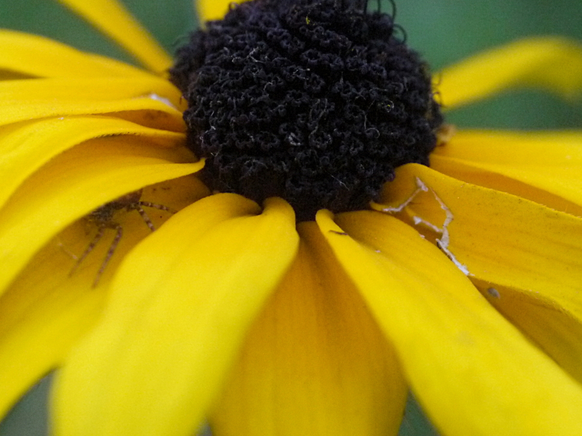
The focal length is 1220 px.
In this image, the depth of the spider at (110, 224) is roughly 6.3 centimeters.
